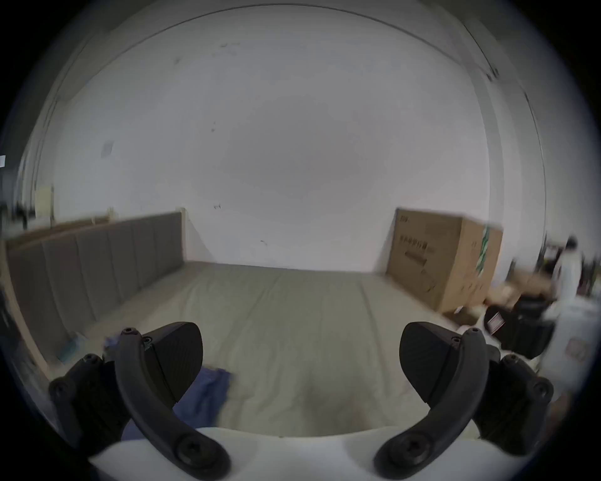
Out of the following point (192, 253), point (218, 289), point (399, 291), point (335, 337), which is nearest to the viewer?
point (335, 337)

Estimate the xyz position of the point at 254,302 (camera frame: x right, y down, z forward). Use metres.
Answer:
(-0.197, 0.264, 0.720)

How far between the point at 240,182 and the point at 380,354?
1161 millimetres

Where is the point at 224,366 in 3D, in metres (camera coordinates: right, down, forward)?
(-0.203, 0.334, 0.371)

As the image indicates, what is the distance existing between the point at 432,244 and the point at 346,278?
0.560 meters

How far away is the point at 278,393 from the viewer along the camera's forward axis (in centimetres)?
32.1

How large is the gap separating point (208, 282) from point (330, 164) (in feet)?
3.336

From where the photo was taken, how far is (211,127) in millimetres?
969

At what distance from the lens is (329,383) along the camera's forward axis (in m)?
0.361

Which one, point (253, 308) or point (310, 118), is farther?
point (310, 118)

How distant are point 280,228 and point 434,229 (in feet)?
3.047

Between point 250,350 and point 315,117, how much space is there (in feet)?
4.260

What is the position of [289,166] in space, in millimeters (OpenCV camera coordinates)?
(-71, -481, 1072)

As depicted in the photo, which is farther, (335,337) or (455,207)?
(455,207)

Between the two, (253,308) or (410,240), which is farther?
(410,240)

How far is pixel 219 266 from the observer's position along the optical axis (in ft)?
3.555

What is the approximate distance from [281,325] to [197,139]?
1272 mm

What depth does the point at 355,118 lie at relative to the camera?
1008 mm

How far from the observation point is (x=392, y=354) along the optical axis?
45.9 centimetres

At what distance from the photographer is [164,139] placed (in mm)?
944

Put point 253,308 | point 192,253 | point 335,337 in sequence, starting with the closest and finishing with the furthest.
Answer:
point 335,337
point 253,308
point 192,253

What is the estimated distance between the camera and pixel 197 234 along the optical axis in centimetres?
111.2

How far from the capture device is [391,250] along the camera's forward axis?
1.230 m
